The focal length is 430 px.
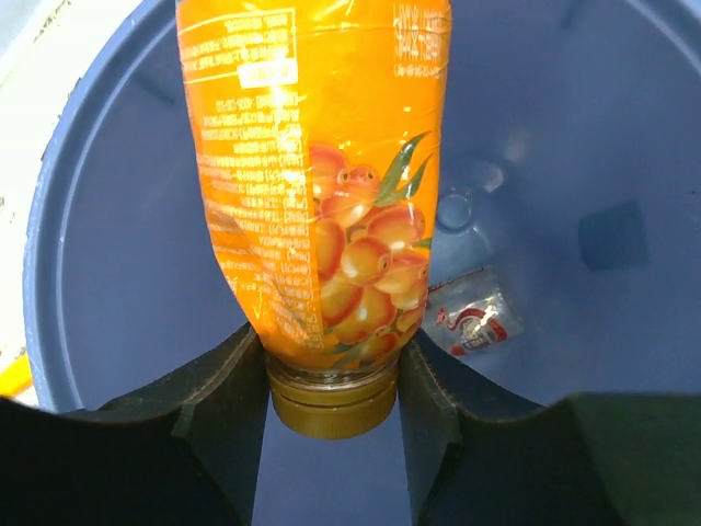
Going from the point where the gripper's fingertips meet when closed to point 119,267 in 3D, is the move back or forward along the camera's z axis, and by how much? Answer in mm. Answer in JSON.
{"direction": "forward", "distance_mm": 33}

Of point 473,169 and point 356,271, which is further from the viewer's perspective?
point 473,169

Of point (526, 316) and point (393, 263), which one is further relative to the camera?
point (526, 316)

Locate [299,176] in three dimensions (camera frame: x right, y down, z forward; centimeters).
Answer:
(-1.1, -1.8, 8.3)

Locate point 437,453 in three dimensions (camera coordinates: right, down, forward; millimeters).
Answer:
(14, 31, 71)

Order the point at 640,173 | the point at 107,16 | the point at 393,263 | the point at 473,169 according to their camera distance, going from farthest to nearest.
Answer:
the point at 107,16
the point at 473,169
the point at 640,173
the point at 393,263

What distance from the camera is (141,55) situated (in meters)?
0.159

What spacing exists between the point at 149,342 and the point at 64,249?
0.055 m

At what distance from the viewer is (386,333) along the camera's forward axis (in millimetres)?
104

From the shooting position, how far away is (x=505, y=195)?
297mm

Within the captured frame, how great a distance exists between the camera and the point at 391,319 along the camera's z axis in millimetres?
103

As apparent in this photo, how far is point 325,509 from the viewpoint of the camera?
7.51 inches

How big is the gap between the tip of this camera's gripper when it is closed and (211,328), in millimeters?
114

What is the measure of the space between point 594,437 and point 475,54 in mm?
196

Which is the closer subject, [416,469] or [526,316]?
[416,469]

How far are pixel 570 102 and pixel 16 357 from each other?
22.74 inches

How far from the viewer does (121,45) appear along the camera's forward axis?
0.154m

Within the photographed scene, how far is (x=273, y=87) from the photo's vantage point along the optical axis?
0.255 feet

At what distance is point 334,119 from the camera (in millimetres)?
79

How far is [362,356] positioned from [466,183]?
0.844 feet

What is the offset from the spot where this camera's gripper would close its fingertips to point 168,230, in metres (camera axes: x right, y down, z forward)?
(-0.083, -0.037, 0.056)

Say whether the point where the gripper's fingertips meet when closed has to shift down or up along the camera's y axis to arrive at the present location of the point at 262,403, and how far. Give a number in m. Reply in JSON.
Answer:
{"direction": "down", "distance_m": 0.020}

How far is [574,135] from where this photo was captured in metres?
0.192

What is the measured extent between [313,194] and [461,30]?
5.53 inches

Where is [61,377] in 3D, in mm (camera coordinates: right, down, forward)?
(-105, 39, 153)

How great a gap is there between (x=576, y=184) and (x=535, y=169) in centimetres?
3.4

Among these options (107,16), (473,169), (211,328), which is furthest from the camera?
(107,16)
